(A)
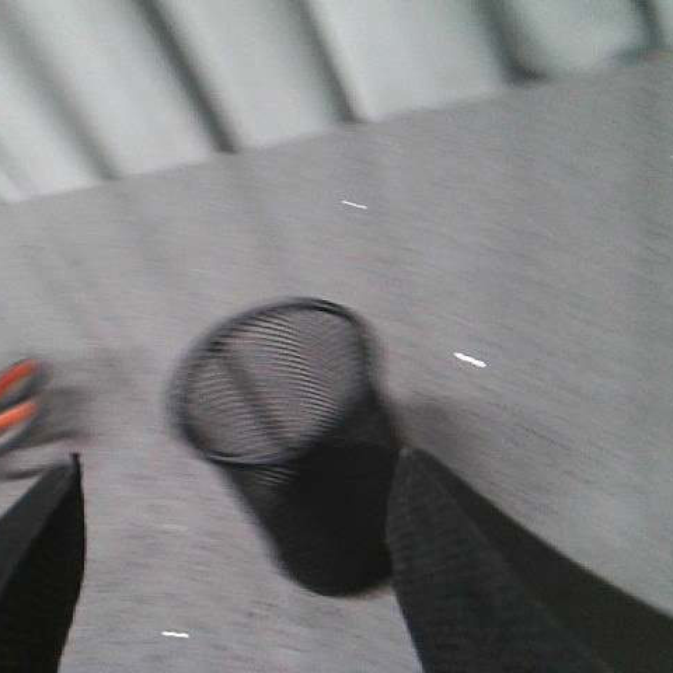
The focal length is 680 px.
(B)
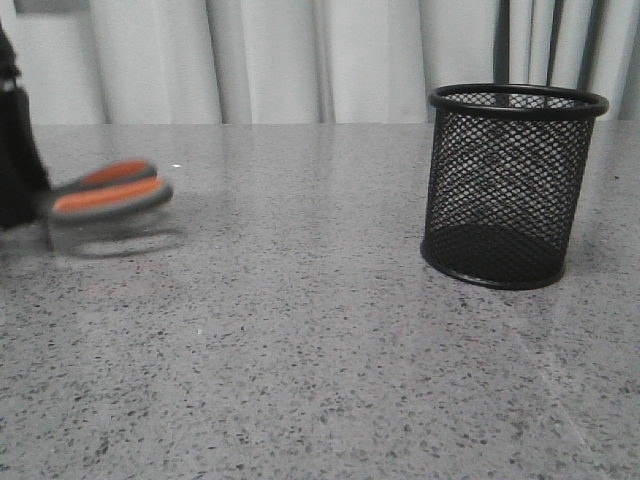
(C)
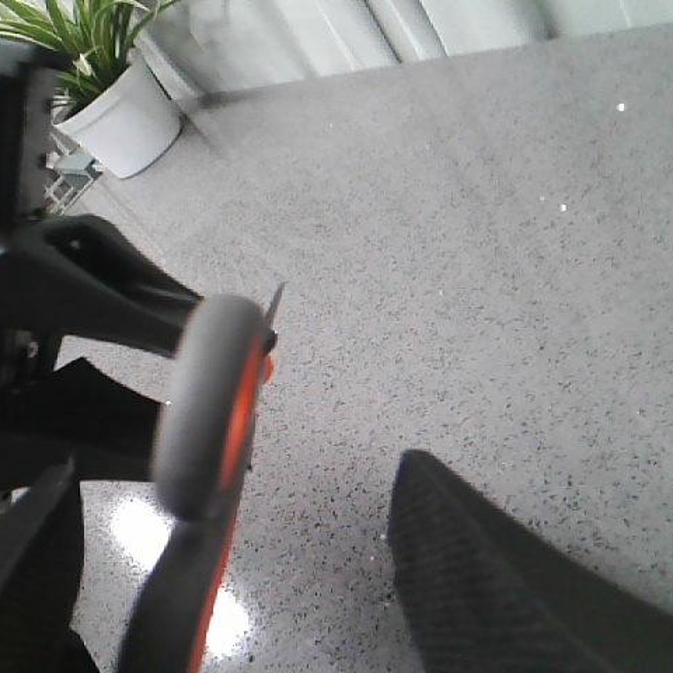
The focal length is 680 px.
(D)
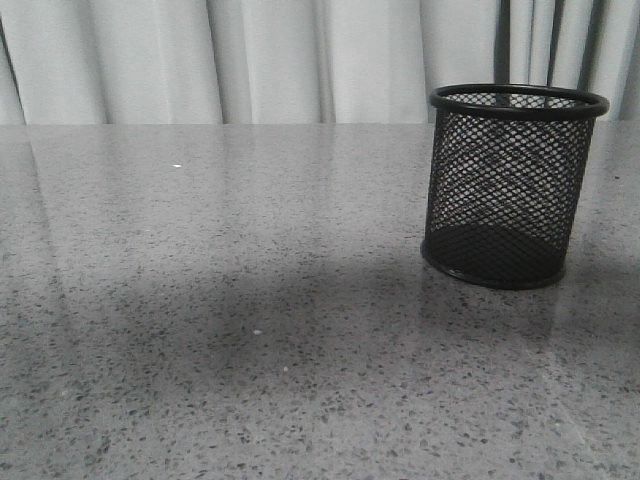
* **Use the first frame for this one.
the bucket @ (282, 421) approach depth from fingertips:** 19.8 cm
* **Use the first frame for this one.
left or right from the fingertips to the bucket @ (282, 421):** right
